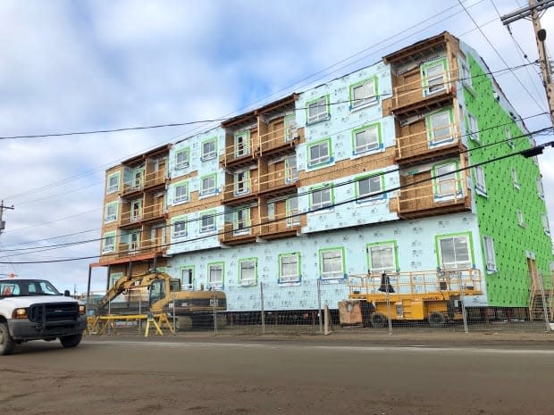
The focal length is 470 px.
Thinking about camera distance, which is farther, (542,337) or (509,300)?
(509,300)

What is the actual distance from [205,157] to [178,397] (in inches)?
1211

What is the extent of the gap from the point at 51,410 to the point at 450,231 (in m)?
21.0

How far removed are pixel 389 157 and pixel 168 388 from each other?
2093cm

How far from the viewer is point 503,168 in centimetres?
2912

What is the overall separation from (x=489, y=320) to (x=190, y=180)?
23.7 meters

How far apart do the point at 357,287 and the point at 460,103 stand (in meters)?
11.0

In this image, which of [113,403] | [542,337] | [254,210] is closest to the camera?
[113,403]

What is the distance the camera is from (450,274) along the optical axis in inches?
901

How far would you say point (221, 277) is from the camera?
111 ft

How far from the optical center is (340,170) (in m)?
28.0

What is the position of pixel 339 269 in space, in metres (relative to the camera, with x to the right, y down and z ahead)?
(3.62, 3.65, 27.53)

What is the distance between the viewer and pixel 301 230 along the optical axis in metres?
29.0

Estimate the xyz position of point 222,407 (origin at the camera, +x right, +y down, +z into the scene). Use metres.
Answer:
(-0.70, 2.54, 6.00)

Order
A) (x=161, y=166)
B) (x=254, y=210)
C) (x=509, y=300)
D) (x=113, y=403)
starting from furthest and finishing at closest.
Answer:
(x=161, y=166)
(x=254, y=210)
(x=509, y=300)
(x=113, y=403)

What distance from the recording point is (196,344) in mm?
14547

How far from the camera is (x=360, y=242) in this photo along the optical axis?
26.8 m

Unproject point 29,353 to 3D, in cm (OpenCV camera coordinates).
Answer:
(-672, 397, 1280)

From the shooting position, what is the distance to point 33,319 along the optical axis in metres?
12.3

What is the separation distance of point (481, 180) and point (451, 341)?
1328cm

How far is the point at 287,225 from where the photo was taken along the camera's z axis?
30875mm

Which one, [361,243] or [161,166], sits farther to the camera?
[161,166]

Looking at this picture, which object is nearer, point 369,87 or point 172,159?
point 369,87
